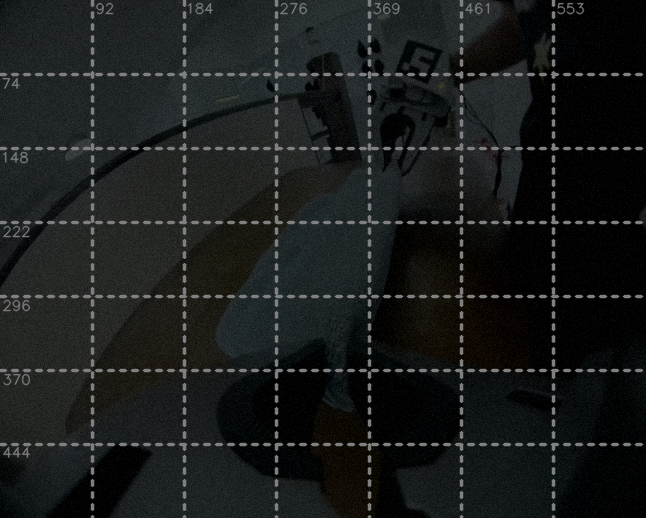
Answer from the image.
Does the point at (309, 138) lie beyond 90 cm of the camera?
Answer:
nope
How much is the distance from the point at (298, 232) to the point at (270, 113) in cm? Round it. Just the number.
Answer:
55
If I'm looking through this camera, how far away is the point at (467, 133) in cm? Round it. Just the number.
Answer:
132
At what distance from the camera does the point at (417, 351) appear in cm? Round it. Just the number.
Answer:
13
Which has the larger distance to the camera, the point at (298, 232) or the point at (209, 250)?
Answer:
point at (209, 250)
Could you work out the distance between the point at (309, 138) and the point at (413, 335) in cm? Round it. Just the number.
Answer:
82
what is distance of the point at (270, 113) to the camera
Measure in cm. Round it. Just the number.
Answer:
52
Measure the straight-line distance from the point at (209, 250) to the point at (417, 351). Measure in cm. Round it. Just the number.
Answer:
41
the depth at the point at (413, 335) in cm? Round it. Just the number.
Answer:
14
